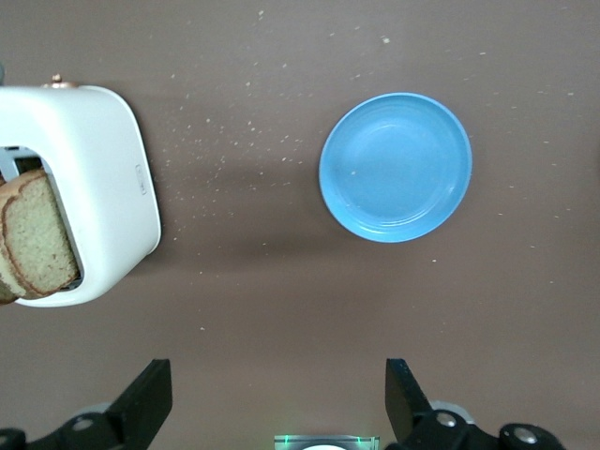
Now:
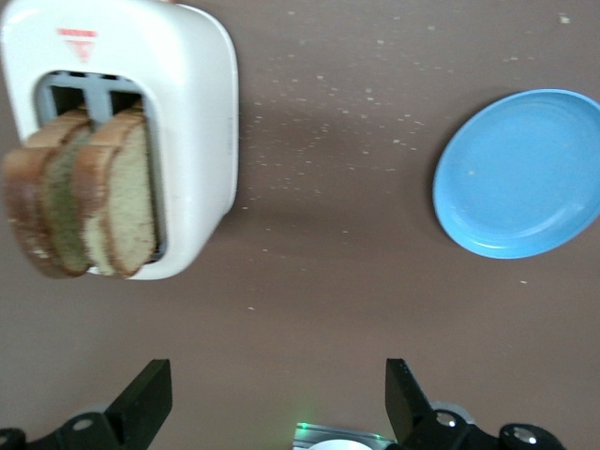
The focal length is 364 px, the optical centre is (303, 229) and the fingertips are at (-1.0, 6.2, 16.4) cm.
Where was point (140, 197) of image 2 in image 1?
[48, 234]
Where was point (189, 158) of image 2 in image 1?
[86, 198]
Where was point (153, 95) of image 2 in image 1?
[45, 155]
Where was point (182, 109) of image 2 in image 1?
[72, 163]
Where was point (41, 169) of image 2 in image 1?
out of view
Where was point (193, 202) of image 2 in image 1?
[100, 232]
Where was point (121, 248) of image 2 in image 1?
[29, 272]
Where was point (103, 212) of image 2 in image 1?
[3, 243]
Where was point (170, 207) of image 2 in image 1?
[77, 238]
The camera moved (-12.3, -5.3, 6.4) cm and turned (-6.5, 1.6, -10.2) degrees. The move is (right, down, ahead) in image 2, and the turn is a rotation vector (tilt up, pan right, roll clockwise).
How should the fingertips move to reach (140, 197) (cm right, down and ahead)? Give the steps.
Same point in image 1: (48, 234)
Lens distortion: small
With the camera's turn undone = (48, 234) rotated by (6.5, -1.6, 10.2) degrees = (36, 145)
Parallax in x = 36 - 140 = -104 px
Pixels from centre = 36 - 303 = -267 px
Depth = (focal length * move right - pixels from centre * move ahead) / parallax = (364 * (-12.3) - (-267) * 6.4) / (-104) = (-4477.2 - (-1708.8)) / (-104) = -2768.4 / (-104) = 26.6 cm
Right of the camera = (x - centre x) * depth / focal length = (140 - 303) * 26.6 / 364 = -11.9 cm
Down from the camera = (y - centre y) * depth / focal length = (197 - 229) * 26.6 / 364 = -2.3 cm
Offset = (right, down, depth) - fingertips = (-11.9, -2.3, 26.6) - (-1.0, 6.2, 16.4) = (-10.9, -8.5, 10.2) cm
Between the fingers? no
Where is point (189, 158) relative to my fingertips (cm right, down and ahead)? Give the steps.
Same point in image 1: (86, 198)
Lens distortion: small
With the camera's turn undone = (86, 198) rotated by (6.5, -1.6, 10.2) degrees = (80, 114)
Parallax in x = 80 - 189 = -109 px
Pixels from centre = 80 - 303 = -223 px
Depth = (focal length * move right - pixels from centre * move ahead) / parallax = (364 * (-12.3) - (-223) * 6.4) / (-109) = (-4477.2 - (-1427.2)) / (-109) = -3050 / (-109) = 28.0 cm
Right of the camera = (x - centre x) * depth / focal length = (189 - 303) * 28.0 / 364 = -8.8 cm
Down from the camera = (y - centre y) * depth / focal length = (158 - 229) * 28.0 / 364 = -5.5 cm
Offset = (right, down, depth) - fingertips = (-8.8, -5.5, 28.0) - (-1.0, 6.2, 16.4) = (-7.8, -11.7, 11.6) cm
Between the fingers? no
